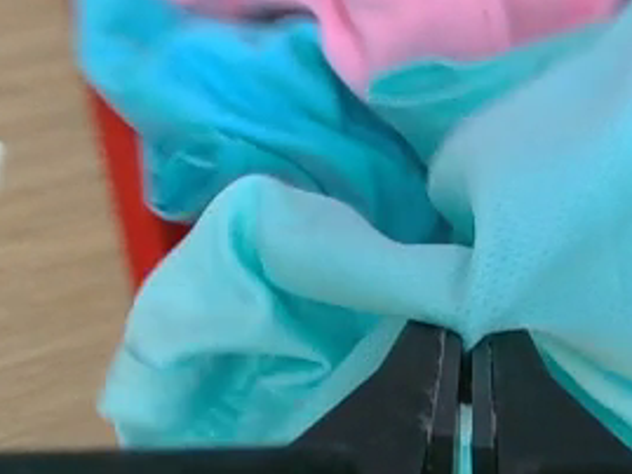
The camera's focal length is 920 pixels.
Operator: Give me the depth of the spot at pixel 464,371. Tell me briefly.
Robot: 0.110 metres from the camera.
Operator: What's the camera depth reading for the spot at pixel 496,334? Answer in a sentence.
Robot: The camera is 0.123 metres from the spot at pixel 496,334.
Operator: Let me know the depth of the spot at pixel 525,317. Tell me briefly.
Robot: 0.130 metres.
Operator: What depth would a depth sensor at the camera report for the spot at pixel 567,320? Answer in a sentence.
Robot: The camera is 0.135 metres from the spot at pixel 567,320.
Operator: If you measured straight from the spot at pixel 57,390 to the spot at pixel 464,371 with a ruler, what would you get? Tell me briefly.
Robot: approx 0.307 metres
